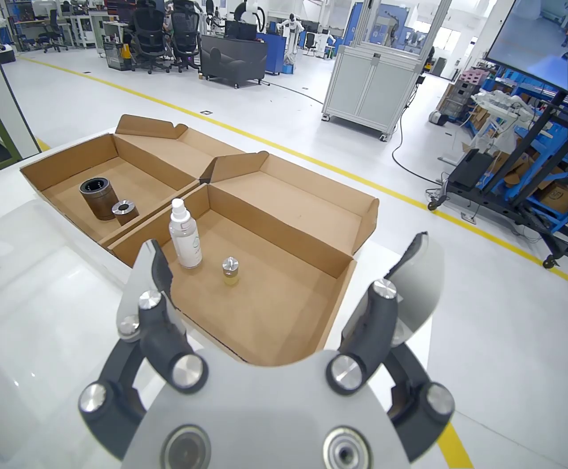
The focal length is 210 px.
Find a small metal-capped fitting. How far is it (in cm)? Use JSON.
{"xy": [230, 269], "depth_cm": 33.7}
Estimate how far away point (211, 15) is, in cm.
301.4
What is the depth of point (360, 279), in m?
0.419
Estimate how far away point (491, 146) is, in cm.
172.7
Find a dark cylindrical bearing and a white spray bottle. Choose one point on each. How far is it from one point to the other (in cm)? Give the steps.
Dark cylindrical bearing: pixel (96, 199), depth ~ 38.4 cm
White spray bottle: pixel (185, 237), depth ~ 31.9 cm
Gap across the image ~ 21.0 cm
Depth gap = 38.4 - 31.9 = 6.5 cm
Total distance = sqrt(gap across the image**2 + depth gap**2) = sqrt(21.0**2 + 6.5**2) = 22.0 cm
